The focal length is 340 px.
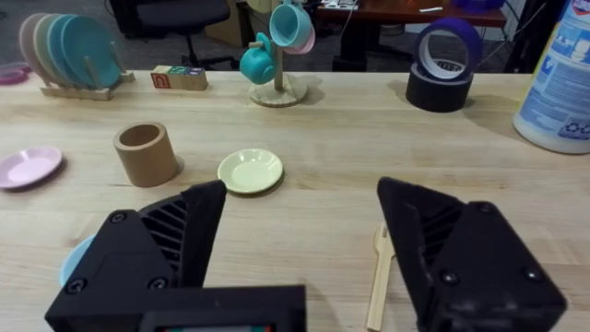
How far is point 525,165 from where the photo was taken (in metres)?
0.427

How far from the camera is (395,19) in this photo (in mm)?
1239

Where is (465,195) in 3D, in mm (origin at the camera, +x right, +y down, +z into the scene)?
(192, 39, 390)

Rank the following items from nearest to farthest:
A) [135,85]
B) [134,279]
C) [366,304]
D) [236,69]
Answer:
[134,279] → [366,304] → [135,85] → [236,69]

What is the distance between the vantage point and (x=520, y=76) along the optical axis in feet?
2.012

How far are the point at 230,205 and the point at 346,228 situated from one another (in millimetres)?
132

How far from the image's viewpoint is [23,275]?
1.047ft

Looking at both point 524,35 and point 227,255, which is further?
point 524,35

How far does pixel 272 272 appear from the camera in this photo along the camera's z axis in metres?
0.318

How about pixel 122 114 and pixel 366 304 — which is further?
pixel 122 114

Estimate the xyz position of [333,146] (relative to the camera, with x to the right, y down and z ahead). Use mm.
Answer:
(47, -21, 465)

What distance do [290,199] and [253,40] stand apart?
287.8 cm

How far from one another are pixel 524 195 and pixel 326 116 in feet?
0.906

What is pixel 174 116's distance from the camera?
20.73 inches

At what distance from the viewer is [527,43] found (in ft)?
6.969

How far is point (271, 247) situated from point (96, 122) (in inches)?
14.42

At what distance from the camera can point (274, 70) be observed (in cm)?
51.7

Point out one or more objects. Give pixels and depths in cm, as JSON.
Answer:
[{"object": "printed bottle label", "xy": [564, 102], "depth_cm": 40.9}]
